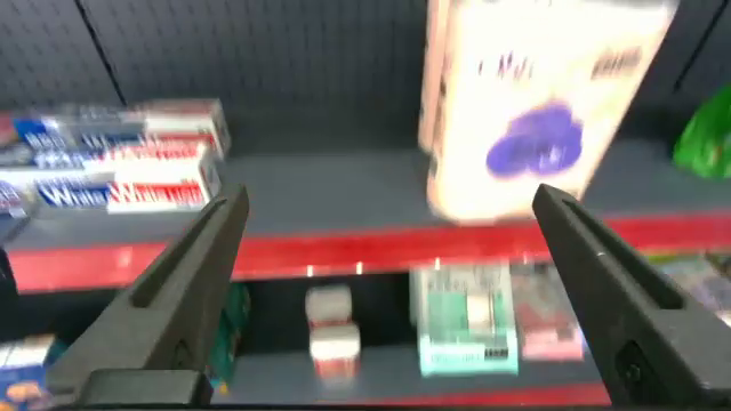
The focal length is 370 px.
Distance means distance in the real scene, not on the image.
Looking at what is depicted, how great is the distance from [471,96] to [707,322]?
22.9 centimetres

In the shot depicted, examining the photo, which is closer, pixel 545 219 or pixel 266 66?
pixel 545 219

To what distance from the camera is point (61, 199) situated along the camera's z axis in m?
0.360

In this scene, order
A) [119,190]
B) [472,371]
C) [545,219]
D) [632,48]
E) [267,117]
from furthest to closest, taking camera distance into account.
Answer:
1. [472,371]
2. [267,117]
3. [119,190]
4. [632,48]
5. [545,219]

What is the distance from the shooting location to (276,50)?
1.760ft

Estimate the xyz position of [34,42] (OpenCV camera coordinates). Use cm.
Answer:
(-45.5, -23.2, 50.6)

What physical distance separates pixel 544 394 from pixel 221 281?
2.215ft

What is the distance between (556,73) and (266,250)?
0.280 meters

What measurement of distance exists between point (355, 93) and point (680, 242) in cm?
43.6

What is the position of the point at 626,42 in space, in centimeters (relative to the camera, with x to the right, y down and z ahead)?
(18.6, -12.1, 26.4)

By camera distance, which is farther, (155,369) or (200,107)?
(200,107)

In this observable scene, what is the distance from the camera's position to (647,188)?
0.381m

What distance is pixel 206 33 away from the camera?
51.4cm

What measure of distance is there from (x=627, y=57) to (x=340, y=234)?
0.868 feet

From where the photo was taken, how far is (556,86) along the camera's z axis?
277 mm

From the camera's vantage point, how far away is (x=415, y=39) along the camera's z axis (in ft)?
1.743

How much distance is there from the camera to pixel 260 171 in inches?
16.16

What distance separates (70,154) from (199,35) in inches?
10.34

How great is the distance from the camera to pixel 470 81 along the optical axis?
268mm

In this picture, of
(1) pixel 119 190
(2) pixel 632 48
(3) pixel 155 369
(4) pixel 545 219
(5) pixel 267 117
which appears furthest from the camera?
(5) pixel 267 117

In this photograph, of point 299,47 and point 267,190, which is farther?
point 299,47

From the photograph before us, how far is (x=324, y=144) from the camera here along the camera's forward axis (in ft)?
1.478

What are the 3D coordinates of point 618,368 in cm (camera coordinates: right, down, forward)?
(5.9, 3.7, 8.7)
